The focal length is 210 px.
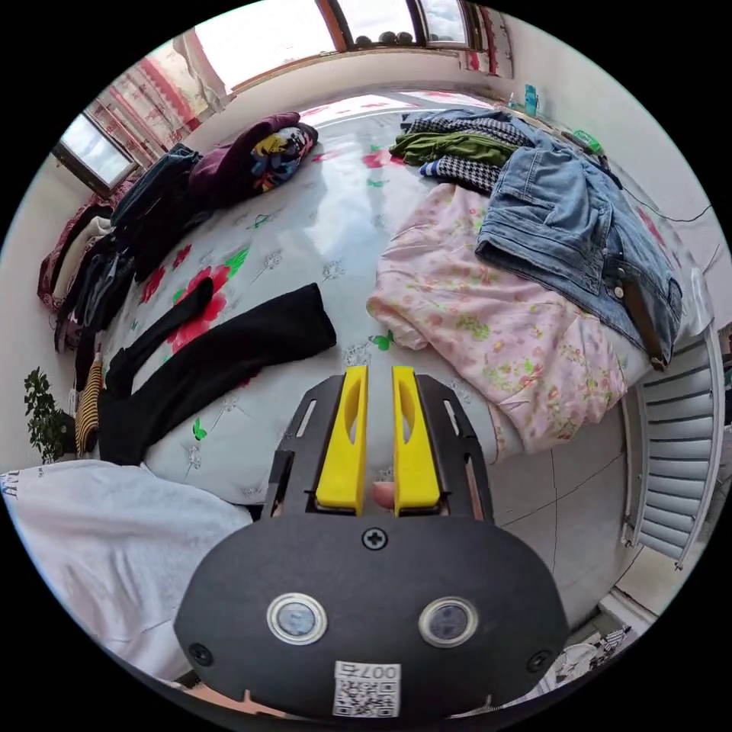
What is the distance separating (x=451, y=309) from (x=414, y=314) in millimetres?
50

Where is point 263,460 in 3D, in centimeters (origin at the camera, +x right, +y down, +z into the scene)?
(-14.1, 12.4, 26.1)

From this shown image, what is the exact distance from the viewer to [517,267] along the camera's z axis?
24.5 cm

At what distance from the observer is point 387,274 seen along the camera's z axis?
25.0cm

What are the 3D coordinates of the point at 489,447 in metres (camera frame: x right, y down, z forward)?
(0.151, 0.093, 0.223)

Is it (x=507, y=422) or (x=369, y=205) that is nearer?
(x=507, y=422)

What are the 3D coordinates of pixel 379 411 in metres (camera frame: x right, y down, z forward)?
(0.017, 0.048, 0.250)

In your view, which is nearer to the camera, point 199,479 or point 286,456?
point 286,456

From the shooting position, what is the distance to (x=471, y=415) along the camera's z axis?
22.8 centimetres

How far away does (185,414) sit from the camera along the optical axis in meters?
0.296

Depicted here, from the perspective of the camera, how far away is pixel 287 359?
28.4 centimetres

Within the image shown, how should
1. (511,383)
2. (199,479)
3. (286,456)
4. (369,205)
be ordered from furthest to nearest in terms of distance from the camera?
(369,205) > (199,479) > (511,383) > (286,456)

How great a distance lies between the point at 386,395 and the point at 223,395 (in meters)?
0.255

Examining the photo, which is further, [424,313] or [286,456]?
[424,313]

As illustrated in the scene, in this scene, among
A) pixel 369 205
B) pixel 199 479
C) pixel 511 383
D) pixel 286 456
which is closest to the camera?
pixel 286 456

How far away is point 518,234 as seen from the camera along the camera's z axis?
23.0 cm

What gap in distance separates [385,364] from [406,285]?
0.325ft

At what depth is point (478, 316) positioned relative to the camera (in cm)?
24.2

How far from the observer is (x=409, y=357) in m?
0.257

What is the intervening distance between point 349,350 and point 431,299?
0.122 m

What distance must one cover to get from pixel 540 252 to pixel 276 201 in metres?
0.562

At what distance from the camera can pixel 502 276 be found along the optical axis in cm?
25.2

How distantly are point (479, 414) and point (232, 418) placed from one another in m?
0.342
